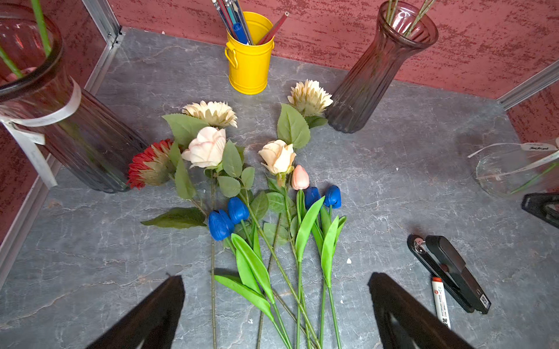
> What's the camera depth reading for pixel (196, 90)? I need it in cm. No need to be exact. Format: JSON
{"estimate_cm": 44}
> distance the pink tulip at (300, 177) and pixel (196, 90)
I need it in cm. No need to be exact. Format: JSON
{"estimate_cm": 30}
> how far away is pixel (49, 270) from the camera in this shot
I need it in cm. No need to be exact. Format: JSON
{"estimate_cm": 28}
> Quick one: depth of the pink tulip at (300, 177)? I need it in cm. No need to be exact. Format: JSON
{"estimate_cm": 37}
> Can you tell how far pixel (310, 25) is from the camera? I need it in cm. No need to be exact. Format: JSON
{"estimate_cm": 48}
